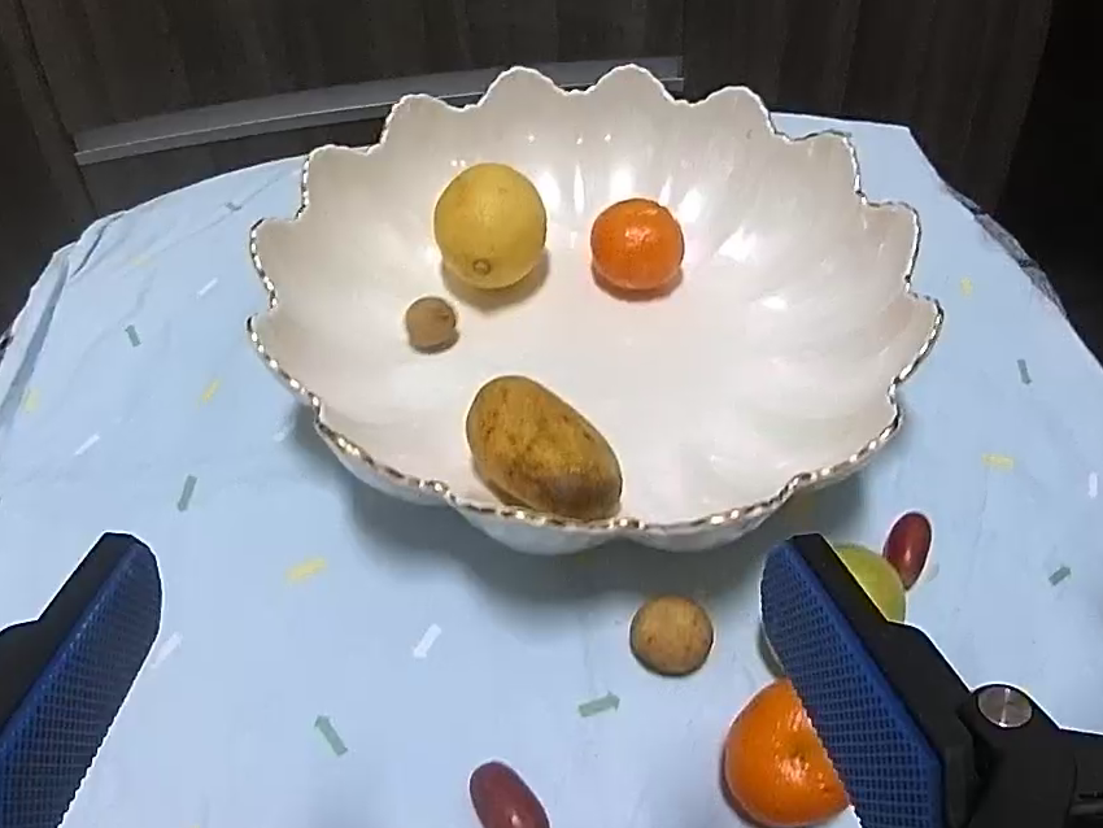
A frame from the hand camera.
Input: How wide is the mandarin, for grasping purposes? Tell me briefly.
Output: The mandarin: about 44 mm.
Input: I'm about to grab the lemon. How wide is it? Tell me briefly.
Output: Around 52 mm across.
Input: Which is at a greater distance from the camera, the pale blue cloth or the mandarin? Tell me briefly.
Output: Farther: the mandarin
Input: Depth check: which is nearer the camera, the lemon or the brownish oval fruit? Tell me briefly.
Output: the brownish oval fruit
